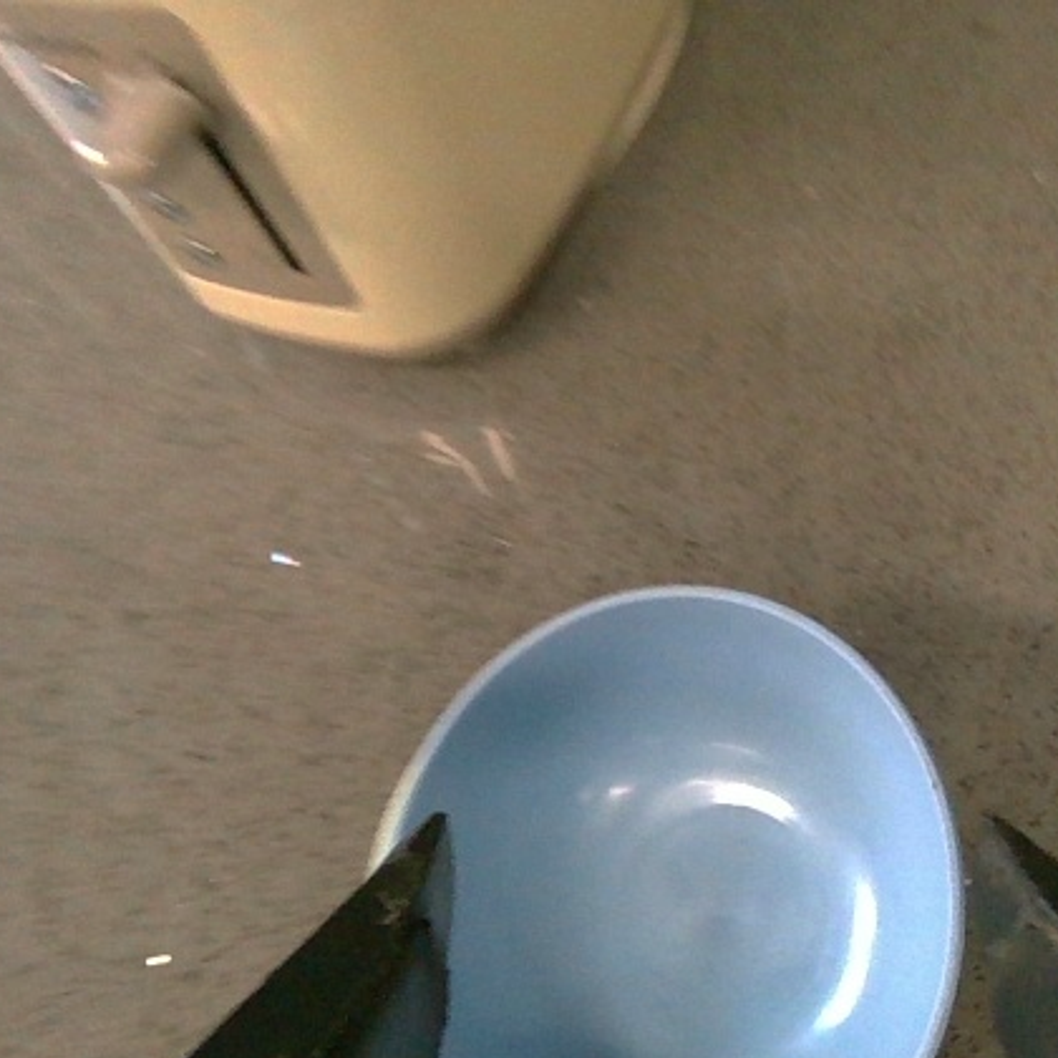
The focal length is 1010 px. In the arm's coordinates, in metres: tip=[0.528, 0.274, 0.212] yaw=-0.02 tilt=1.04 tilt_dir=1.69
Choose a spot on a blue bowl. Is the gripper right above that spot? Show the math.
Blue bowl: at (704, 943)
Where the gripper would land: (792, 1028)
Offset right in the picture ~ -0.021 m
Offset up in the picture ~ 0.022 m
Picture right, in the arm's axes = (cos(yaw), sin(yaw)) = (cos(-0.02), sin(-0.02)) = (1.000, -0.020)
Picture up, in the arm's axes = (-sin(yaw), cos(yaw)) = (0.020, 1.000)
Move = offset right * picture right + offset up * picture up = -0.021 * (1.000, -0.020) + 0.022 * (0.020, 1.000) = (-0.021, 0.022) m
Target = tip + move = (0.528, 0.274) + (-0.021, 0.022) = (0.507, 0.296) m
Length of the move = sqrt((-0.021)**2 + 0.022**2) = 0.030 m
Lined up (within 0.02 m)? 0.030 >= 0.02, so no
